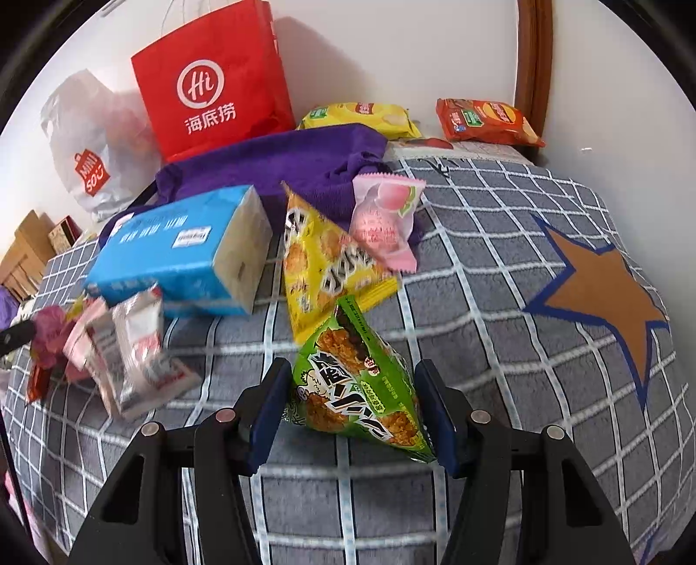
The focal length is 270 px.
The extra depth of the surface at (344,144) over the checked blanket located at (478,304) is 15.4cm.
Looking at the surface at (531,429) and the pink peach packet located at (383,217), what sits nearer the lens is the surface at (531,429).
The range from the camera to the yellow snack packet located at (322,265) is 14.7cm.
